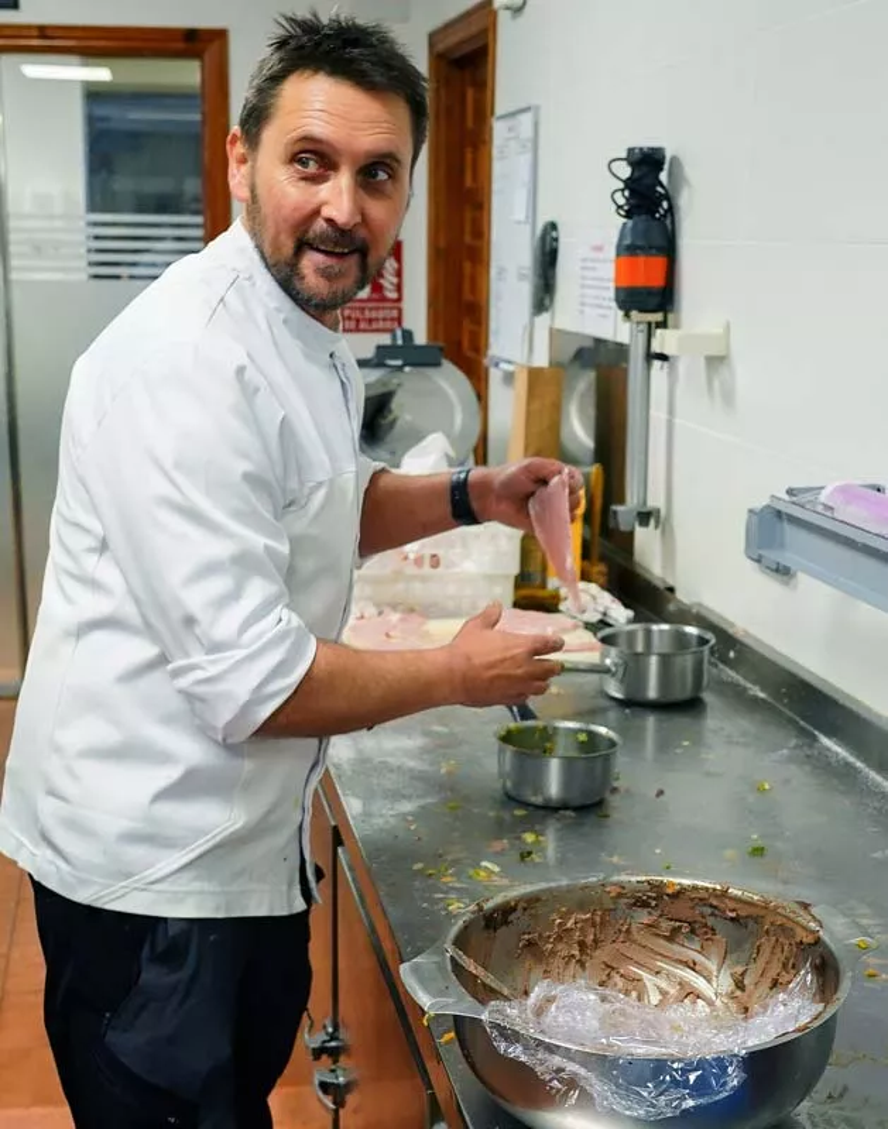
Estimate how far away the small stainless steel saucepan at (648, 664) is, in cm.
192.6
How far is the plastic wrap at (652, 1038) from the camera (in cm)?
90.1
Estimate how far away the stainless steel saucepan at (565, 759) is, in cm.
157.2
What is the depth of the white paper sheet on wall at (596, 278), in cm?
269.5
